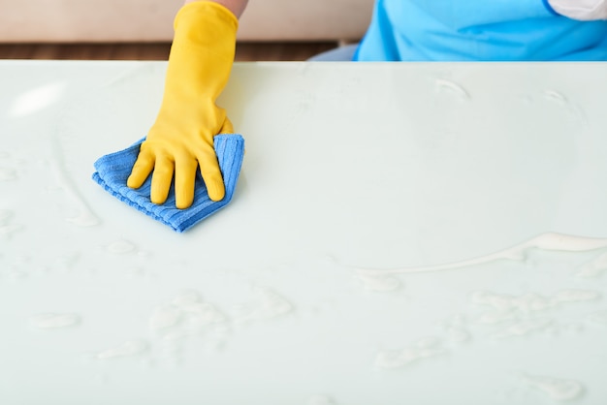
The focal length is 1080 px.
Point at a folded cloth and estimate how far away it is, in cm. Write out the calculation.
Pixel: (167, 211)
Opposite edges: (97, 182), (237, 178)
Span in pixels = √((237 − 97)² + (182 − 178)²) = 140 px
Real span ≈ 18.5 cm
Distance from the camera = focal length × real span ÷ span in pixels = 1080 × 18.5 ÷ 140 = 142.7 cm
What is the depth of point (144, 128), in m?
1.551
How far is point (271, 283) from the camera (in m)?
1.315
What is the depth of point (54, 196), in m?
1.435
